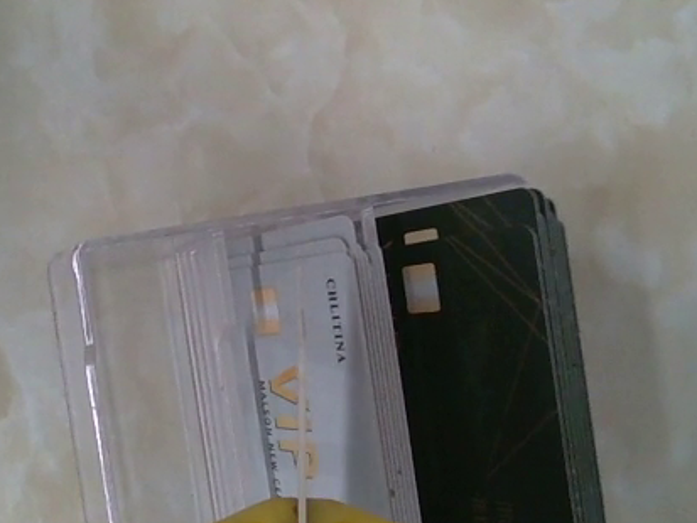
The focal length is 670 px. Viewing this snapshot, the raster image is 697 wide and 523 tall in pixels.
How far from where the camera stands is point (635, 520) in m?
0.213

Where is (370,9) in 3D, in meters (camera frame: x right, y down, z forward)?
(0.006, -0.077, 0.207)

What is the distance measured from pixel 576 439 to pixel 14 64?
0.587 feet

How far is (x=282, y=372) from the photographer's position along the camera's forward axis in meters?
0.153

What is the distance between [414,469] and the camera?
0.500 ft

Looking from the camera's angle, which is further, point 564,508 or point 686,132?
point 686,132

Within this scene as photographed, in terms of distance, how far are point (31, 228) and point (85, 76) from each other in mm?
48

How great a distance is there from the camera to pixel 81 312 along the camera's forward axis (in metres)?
0.187

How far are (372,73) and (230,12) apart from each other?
46 millimetres

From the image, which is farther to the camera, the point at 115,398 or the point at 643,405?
the point at 643,405

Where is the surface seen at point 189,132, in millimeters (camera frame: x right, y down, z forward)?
(-47, -38, 196)

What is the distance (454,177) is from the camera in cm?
20.9

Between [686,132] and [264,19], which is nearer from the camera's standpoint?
[264,19]

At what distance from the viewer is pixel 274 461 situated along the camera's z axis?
157mm

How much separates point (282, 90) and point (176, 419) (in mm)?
103

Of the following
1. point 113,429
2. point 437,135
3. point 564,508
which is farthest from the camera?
point 437,135

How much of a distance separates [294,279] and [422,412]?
0.138 ft

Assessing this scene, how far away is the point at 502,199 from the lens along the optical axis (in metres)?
0.139

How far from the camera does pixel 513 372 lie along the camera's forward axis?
139 mm

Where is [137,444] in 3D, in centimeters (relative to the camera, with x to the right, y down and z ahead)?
(-6.2, 5.3, 18.8)

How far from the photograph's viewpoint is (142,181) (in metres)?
0.193

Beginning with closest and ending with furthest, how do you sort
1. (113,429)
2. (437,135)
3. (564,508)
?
(564,508) → (113,429) → (437,135)

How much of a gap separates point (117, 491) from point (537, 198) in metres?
0.141
